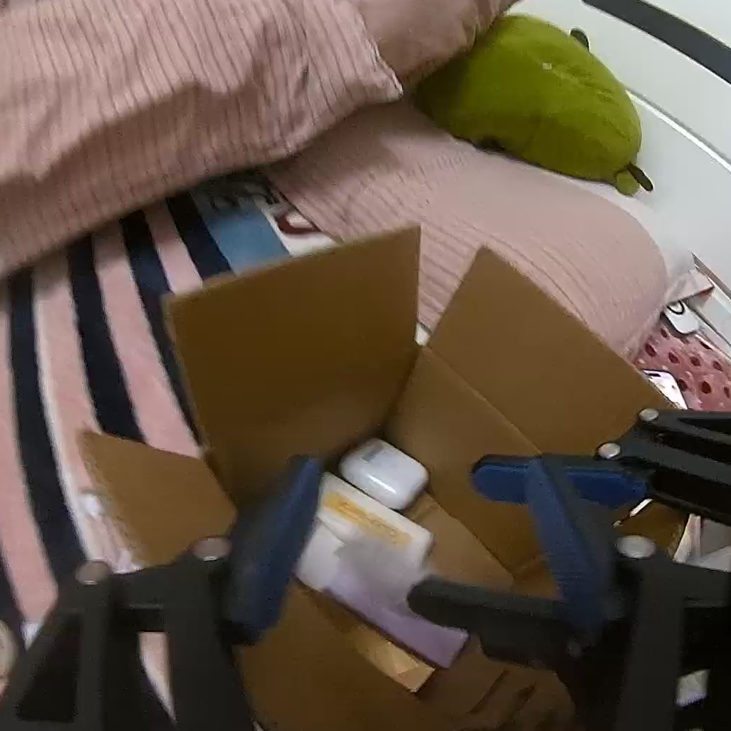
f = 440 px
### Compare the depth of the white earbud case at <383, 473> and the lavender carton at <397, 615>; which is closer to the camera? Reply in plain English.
Looking at the white earbud case at <383, 473> and the lavender carton at <397, 615>, what sits nearer the lens is the lavender carton.

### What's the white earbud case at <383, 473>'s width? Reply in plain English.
The width across the white earbud case at <383, 473> works out to 52 mm.

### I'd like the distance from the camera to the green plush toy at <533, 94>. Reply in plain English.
The green plush toy at <533, 94> lies at roughly 482 mm from the camera.

